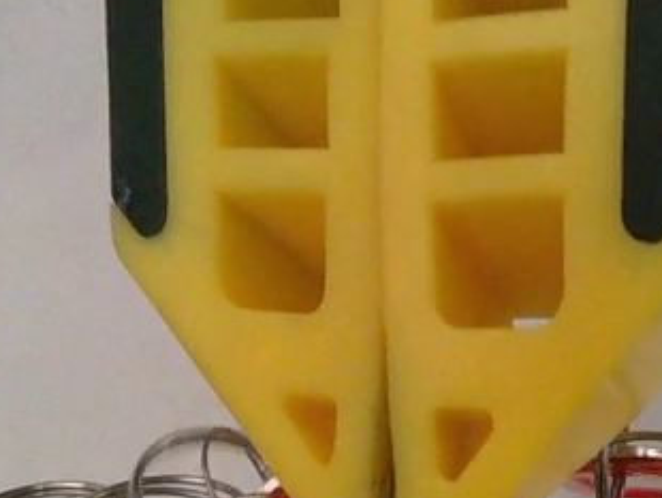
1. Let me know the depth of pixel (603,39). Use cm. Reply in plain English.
Close to 6.2 cm.
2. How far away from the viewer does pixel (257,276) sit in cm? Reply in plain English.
About 7.9 cm.
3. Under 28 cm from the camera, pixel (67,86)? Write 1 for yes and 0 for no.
0
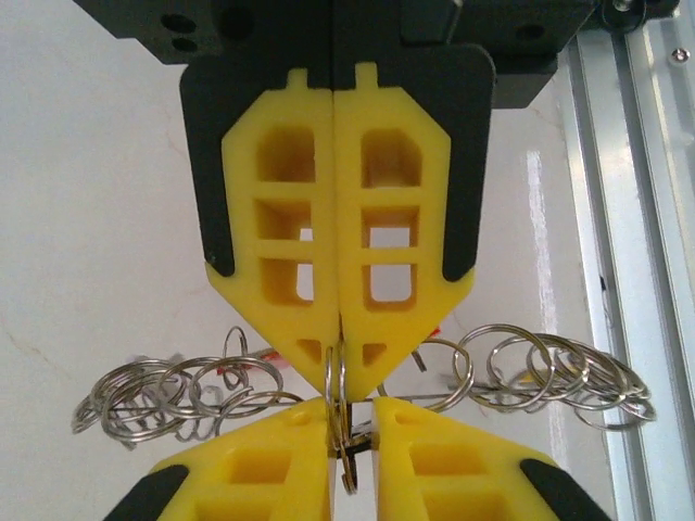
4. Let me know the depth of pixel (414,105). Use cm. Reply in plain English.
Close to 7.1 cm.
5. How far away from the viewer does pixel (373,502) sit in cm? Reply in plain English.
About 23.9 cm.
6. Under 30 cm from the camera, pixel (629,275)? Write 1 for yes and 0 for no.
1
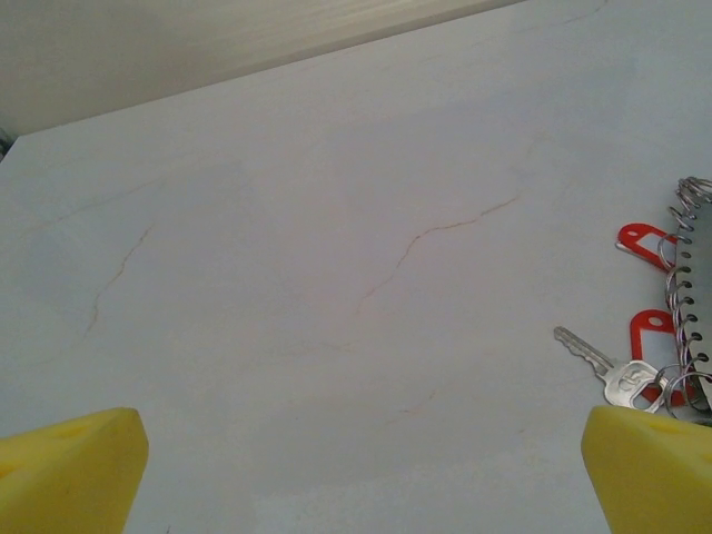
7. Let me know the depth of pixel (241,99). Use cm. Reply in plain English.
Close to 44.5 cm.
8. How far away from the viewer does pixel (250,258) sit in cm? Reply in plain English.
About 29.5 cm.
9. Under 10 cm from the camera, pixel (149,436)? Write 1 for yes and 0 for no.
0
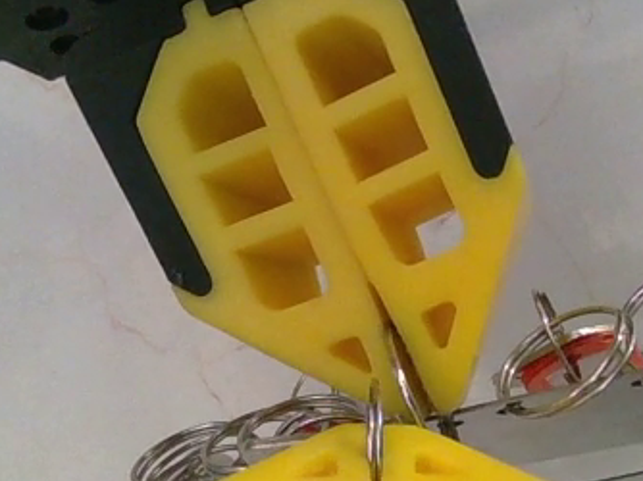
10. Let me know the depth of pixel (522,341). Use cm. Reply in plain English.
Close to 22.1 cm.
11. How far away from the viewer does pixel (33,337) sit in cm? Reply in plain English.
About 33.4 cm.
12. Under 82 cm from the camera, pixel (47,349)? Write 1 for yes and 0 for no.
1
